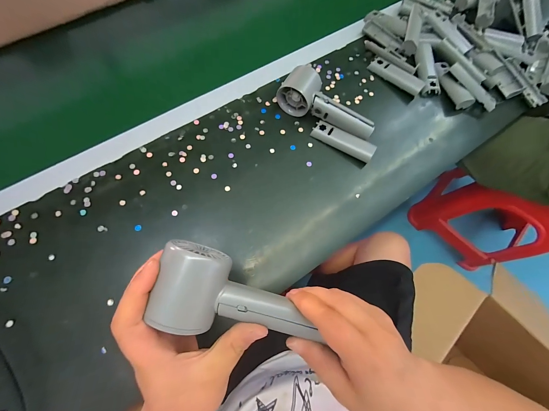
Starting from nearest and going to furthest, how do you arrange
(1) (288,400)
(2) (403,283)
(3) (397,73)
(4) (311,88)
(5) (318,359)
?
(5) (318,359), (1) (288,400), (4) (311,88), (3) (397,73), (2) (403,283)

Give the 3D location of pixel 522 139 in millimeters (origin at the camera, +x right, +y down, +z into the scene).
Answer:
(719, -190, 676)

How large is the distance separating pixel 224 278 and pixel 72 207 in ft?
0.959

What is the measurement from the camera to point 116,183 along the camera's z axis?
1.142ft

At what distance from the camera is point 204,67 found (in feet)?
2.494

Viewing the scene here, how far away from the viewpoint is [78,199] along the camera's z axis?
1.104ft

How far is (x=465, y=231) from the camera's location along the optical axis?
1295 mm

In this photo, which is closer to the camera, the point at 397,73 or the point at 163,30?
the point at 397,73

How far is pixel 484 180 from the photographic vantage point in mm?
777

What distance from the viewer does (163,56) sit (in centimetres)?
66.8

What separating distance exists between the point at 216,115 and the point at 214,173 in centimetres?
10.8

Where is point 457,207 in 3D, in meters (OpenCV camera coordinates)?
(0.822, 0.010, 1.050)

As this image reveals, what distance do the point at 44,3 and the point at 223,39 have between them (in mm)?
470

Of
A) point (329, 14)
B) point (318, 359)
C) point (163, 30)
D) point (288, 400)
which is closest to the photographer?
point (318, 359)

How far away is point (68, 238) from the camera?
321mm

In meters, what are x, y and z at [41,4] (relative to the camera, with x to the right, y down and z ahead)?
(-0.622, -0.538, 0.622)

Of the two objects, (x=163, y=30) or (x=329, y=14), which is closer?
(x=163, y=30)

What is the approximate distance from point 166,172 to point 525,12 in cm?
78.7

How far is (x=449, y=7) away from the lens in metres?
0.517

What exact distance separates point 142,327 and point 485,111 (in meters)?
0.603

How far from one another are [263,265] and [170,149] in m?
0.231

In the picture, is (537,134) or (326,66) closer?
(326,66)

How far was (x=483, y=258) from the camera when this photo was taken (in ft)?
3.384
